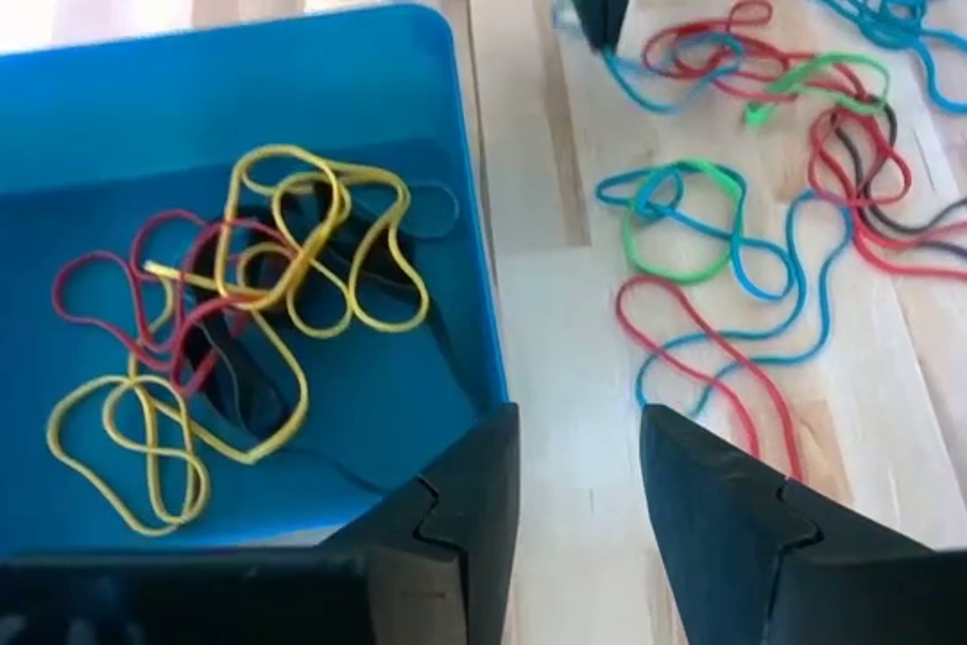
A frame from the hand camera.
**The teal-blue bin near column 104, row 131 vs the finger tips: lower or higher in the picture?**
In the picture, the teal-blue bin near column 104, row 131 appears higher than the finger tips.

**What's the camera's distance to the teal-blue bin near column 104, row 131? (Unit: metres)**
It's about 0.244 m away.

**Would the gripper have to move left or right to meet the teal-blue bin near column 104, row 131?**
My answer: left.

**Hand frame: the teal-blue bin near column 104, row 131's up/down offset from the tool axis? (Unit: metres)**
Approximately 0.051 m up.

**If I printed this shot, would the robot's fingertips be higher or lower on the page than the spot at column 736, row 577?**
The robot's fingertips are higher in the shot.

